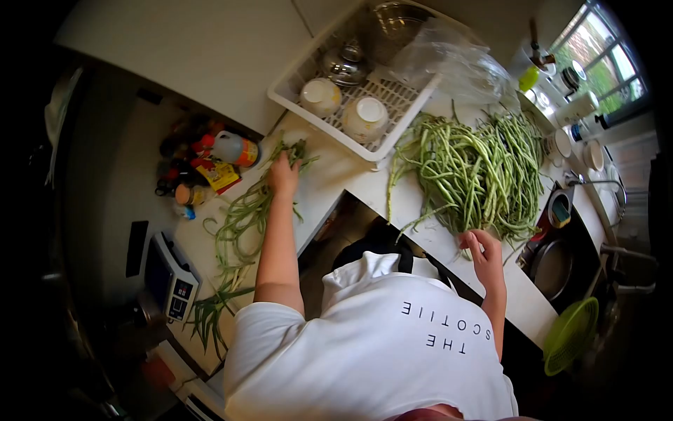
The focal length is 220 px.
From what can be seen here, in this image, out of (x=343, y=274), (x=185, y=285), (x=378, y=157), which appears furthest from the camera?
(x=185, y=285)

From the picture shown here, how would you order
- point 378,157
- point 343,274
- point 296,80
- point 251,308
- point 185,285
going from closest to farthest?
1. point 251,308
2. point 378,157
3. point 343,274
4. point 296,80
5. point 185,285

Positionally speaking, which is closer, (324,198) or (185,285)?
(324,198)

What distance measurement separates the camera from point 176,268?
2.178 ft

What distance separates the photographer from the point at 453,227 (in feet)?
1.656

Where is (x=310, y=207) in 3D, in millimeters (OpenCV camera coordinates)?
(-76, 2, 605)

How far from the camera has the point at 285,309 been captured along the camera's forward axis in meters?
0.287

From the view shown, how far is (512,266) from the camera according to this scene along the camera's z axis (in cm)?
46.4

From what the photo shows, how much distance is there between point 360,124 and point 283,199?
0.246 m

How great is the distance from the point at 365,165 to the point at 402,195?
13.0 cm

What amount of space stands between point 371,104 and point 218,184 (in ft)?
1.860

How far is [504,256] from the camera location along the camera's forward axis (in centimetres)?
47.2

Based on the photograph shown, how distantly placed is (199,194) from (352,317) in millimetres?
705

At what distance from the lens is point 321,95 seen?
486mm

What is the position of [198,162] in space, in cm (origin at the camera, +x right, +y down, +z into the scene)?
(-45.8, -14.3, 58.9)

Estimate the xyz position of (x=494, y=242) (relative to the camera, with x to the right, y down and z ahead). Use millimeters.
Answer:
(285, 66, 310)

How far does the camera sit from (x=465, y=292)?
468mm

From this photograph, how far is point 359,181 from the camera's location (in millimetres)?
585

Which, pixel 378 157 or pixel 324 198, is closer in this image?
pixel 378 157

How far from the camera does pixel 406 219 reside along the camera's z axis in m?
0.553

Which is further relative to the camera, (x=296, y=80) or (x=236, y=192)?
(x=236, y=192)

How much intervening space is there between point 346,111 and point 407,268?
0.372m

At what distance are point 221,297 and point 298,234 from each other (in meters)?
0.433
